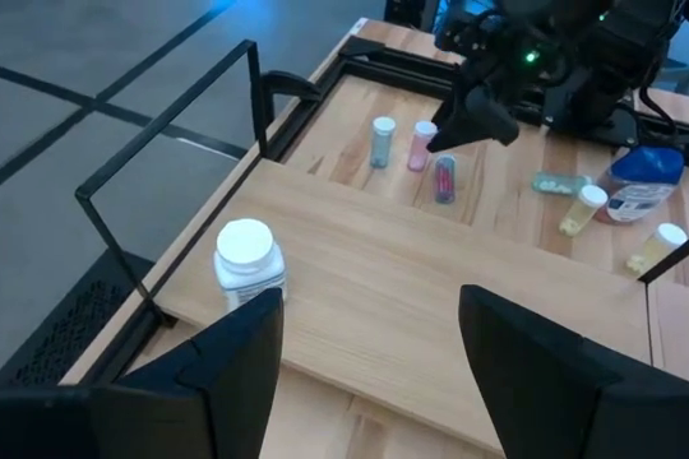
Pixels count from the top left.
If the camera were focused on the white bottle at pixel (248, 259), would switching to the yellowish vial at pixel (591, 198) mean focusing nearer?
no
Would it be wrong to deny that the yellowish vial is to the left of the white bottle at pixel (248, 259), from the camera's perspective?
no
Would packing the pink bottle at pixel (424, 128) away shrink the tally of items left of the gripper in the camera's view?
no
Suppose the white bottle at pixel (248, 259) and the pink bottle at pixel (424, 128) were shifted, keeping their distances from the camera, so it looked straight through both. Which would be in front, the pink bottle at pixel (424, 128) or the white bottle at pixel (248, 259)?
the white bottle
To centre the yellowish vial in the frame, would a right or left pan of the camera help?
right
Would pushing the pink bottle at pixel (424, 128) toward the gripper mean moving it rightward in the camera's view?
no
